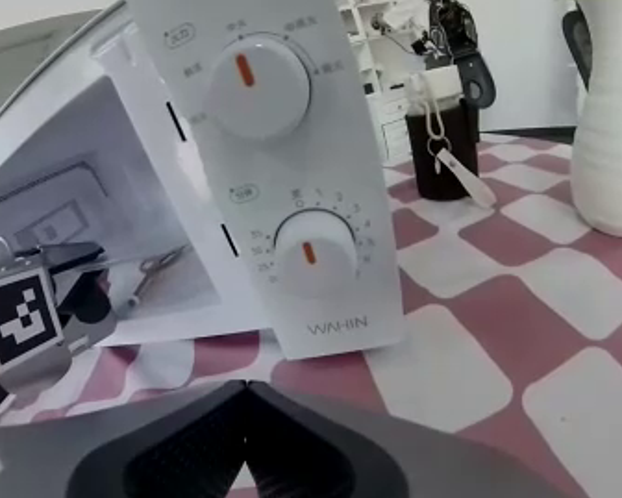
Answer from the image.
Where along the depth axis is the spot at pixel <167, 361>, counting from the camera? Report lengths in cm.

~22.4 centimetres

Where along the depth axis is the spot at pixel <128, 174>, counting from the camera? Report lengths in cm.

~40.1 centimetres

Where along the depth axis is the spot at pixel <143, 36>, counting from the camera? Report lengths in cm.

~8.7 centimetres

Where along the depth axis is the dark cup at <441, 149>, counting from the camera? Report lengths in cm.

~30.6 centimetres

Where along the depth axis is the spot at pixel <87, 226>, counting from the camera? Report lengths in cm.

~37.3 centimetres

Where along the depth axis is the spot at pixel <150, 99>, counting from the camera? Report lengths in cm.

~12.8 centimetres

